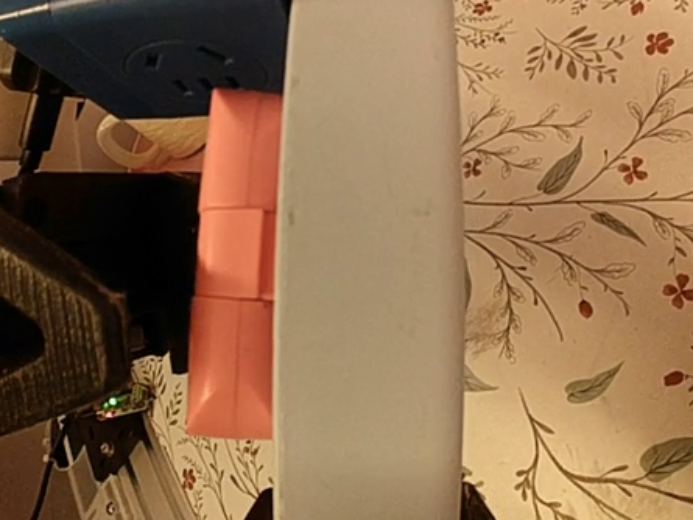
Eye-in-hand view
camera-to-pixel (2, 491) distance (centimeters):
49.0
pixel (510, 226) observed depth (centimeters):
24.9
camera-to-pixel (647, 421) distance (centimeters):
17.7
